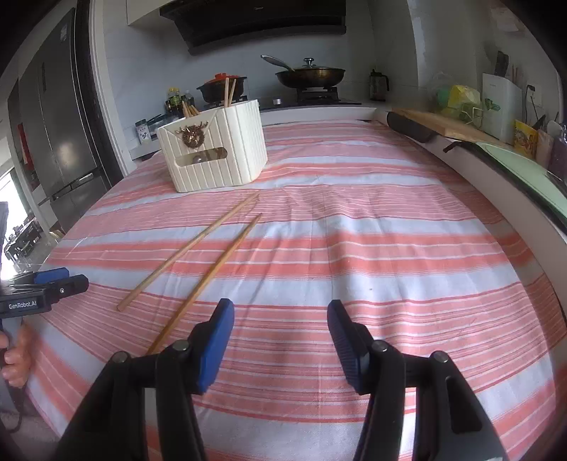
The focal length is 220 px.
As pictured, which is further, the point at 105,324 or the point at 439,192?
the point at 439,192

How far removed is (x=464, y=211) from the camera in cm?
20.6

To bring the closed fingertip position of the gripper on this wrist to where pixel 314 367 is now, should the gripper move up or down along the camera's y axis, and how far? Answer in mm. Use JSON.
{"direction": "down", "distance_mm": 40}

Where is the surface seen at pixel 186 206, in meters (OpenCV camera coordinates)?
(-0.139, -0.058, 0.301)

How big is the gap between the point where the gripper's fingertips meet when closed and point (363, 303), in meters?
0.061

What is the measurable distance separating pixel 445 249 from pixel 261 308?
0.185m

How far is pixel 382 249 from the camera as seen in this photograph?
18.5 centimetres

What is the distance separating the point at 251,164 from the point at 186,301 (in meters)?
0.230

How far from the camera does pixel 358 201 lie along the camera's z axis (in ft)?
0.818

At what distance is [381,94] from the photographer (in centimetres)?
87.8

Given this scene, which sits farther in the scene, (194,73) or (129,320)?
(194,73)

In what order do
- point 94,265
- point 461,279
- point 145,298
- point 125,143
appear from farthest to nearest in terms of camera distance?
point 125,143
point 94,265
point 145,298
point 461,279

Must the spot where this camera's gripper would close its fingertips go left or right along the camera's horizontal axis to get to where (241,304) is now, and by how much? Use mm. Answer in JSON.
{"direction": "left", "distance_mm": 31}

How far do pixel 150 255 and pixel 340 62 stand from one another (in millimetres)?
1346

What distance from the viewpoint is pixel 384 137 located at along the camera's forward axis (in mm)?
465

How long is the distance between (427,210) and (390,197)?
2.07 inches

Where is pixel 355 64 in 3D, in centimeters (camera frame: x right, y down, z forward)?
(43.7, -104.6, 87.9)

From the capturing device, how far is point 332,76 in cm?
70.4

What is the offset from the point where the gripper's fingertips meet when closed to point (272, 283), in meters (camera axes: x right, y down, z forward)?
(-0.007, -0.005, 0.048)

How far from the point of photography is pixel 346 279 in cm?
16.5

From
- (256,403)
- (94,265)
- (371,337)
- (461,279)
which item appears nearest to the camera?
(371,337)

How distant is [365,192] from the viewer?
0.264 m

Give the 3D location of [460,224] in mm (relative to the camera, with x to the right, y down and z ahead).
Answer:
(214, -24, 192)

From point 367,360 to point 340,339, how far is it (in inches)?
0.87

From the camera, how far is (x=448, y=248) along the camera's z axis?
17.0cm

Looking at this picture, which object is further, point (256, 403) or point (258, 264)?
point (258, 264)

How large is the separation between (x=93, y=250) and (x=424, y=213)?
489 mm
